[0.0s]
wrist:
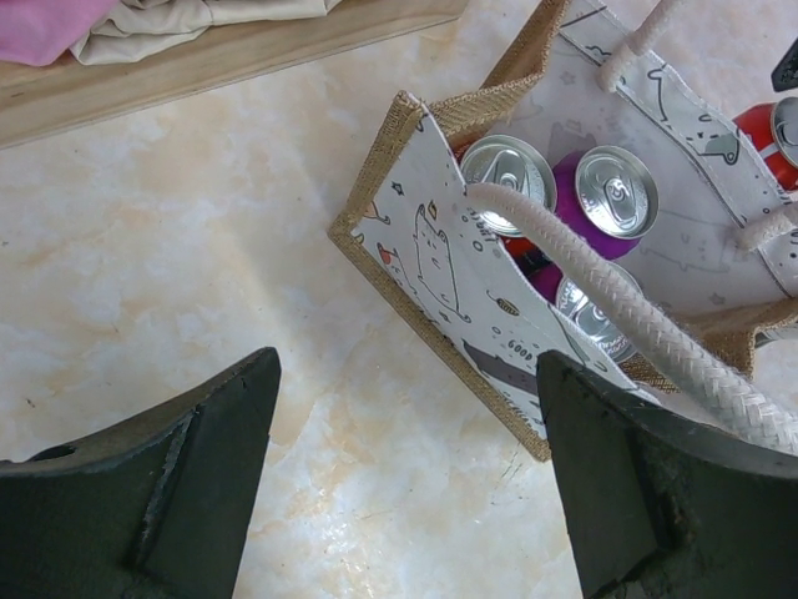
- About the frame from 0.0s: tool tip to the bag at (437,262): 10.0 centimetres
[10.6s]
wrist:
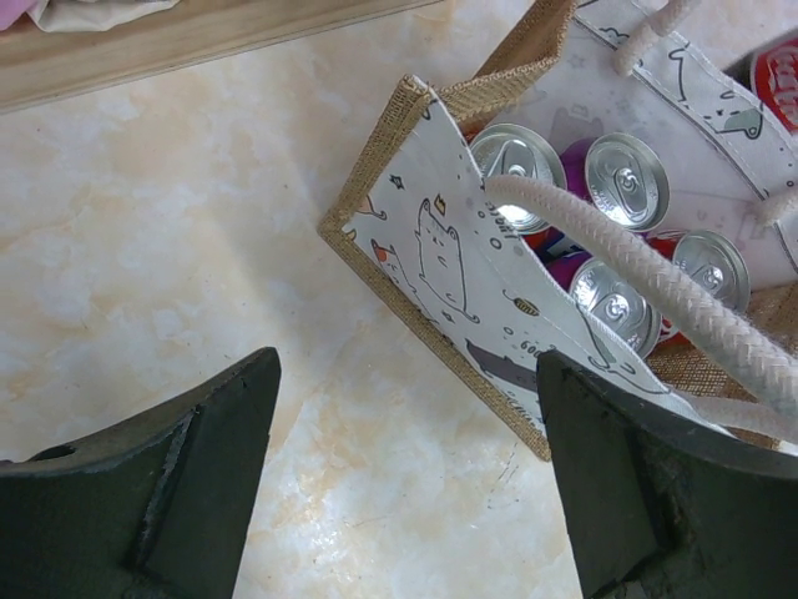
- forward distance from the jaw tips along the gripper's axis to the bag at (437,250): 7.8 centimetres
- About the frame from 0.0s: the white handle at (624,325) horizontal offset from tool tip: right 5.2 centimetres
